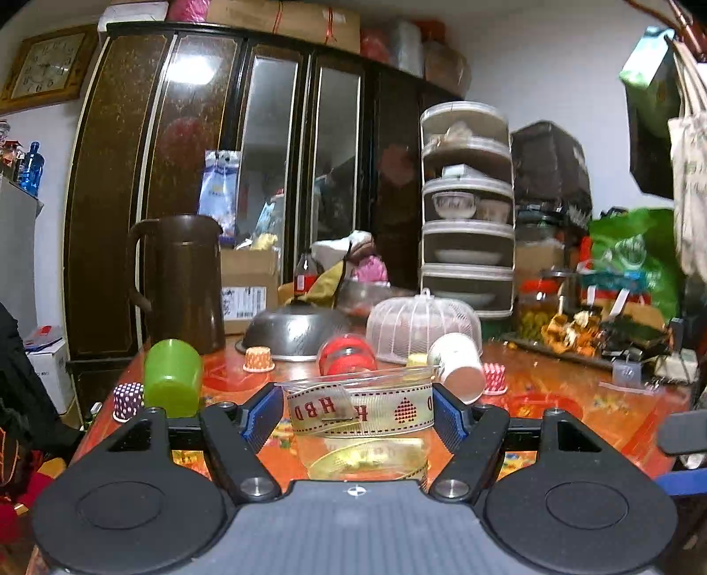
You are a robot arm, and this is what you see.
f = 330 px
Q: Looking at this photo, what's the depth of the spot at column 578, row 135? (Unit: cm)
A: approx. 108.9 centimeters
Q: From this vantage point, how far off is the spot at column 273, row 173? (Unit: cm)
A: approx. 122.0 centimeters
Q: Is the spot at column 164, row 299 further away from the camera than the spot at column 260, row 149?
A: no
